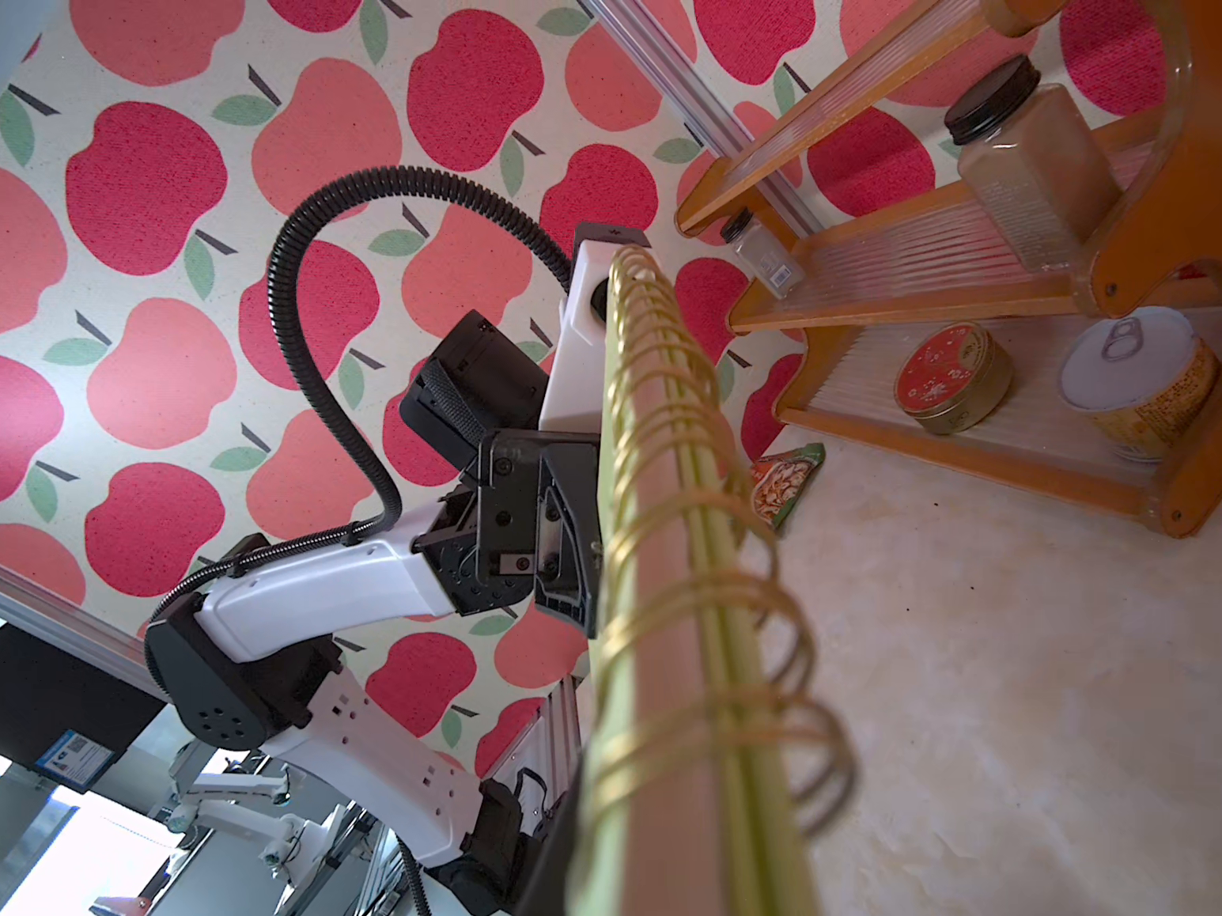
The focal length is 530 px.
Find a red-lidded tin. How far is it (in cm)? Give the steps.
Location: (957, 370)
Opposite edges: (919, 345), (988, 413)
Span in pixels = √((988 - 919)² + (413 - 345)²) = 97 px
Actual span ≈ 9.9 cm
Depth = focal length · actual span / span in pixels = 530 · 9.9 / 97 = 54.1 cm
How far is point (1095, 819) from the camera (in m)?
0.277
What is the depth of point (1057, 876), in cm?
27.5
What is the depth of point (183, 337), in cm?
66.6
